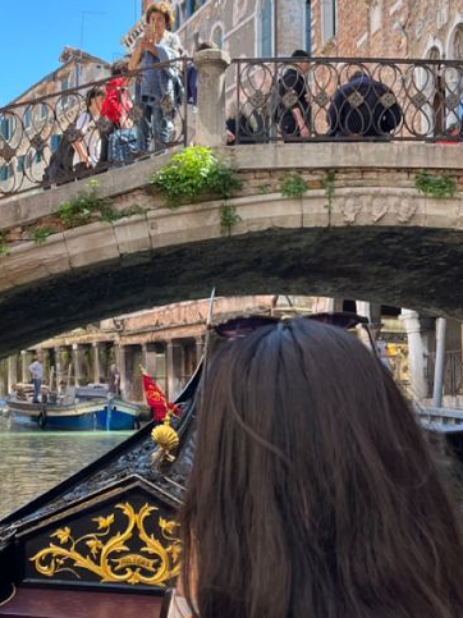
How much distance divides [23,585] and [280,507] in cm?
187

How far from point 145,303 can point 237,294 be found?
3.99ft

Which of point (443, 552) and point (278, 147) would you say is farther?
point (278, 147)

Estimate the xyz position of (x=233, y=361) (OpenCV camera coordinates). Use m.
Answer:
(0.00, 0.05, 0.84)

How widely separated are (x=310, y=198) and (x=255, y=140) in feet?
2.13

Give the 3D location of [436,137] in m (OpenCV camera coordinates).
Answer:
(1.53, -1.29, 6.78)

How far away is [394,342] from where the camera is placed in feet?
71.7

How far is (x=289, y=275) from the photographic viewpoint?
865 centimetres

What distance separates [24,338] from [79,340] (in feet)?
79.9

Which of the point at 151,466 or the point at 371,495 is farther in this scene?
the point at 151,466

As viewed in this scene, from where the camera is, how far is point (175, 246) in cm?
638

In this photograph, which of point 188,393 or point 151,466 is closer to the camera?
point 151,466

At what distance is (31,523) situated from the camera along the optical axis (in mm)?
2456

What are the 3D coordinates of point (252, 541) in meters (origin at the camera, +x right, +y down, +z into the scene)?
(0.02, 0.20, 0.77)

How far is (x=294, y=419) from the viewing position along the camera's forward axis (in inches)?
31.0

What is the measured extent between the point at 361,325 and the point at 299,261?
683cm

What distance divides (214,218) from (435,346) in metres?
10.7

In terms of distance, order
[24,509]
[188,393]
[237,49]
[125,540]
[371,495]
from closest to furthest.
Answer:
[371,495] → [125,540] → [24,509] → [188,393] → [237,49]

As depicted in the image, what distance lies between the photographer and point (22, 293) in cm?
649

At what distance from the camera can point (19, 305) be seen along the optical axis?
23.2ft

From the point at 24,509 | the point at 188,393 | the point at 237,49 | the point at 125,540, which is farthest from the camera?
the point at 237,49

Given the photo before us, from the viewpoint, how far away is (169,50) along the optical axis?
688 centimetres

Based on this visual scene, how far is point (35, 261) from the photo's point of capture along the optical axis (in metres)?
6.08
